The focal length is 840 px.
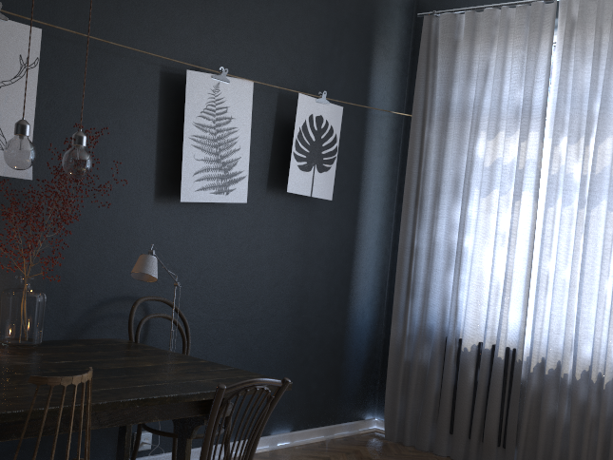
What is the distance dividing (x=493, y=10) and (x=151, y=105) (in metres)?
2.25

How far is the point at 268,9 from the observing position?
4.75 meters

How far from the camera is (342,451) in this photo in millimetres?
5077

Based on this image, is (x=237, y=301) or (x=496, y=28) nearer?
(x=237, y=301)

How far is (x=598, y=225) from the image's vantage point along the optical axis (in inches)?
182

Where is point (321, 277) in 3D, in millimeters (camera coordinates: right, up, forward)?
(95, -300, 5253)

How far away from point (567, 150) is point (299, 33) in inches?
65.8

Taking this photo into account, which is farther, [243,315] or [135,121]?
[243,315]

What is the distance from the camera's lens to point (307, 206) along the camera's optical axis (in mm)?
5103

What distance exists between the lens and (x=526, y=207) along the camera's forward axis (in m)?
4.97

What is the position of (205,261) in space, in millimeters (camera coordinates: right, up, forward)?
(-542, -172, 4526)

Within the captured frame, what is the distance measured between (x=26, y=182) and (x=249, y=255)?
144 cm

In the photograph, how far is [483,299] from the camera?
5117mm

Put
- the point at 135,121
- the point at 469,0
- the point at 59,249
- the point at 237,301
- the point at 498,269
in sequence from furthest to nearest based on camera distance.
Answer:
1. the point at 469,0
2. the point at 498,269
3. the point at 237,301
4. the point at 135,121
5. the point at 59,249

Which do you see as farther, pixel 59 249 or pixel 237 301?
pixel 237 301

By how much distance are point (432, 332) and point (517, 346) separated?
60cm

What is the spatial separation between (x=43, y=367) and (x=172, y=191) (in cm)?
147

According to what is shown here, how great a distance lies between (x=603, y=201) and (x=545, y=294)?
0.61 metres

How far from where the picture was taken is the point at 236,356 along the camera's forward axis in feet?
15.6

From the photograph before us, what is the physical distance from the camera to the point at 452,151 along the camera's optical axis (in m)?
5.28

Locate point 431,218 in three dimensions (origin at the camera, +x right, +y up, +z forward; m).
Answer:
(0.79, 0.07, 5.35)

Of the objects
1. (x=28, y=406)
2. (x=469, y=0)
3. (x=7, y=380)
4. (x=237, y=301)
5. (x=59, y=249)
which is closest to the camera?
(x=28, y=406)

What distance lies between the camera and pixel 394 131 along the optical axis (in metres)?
5.71
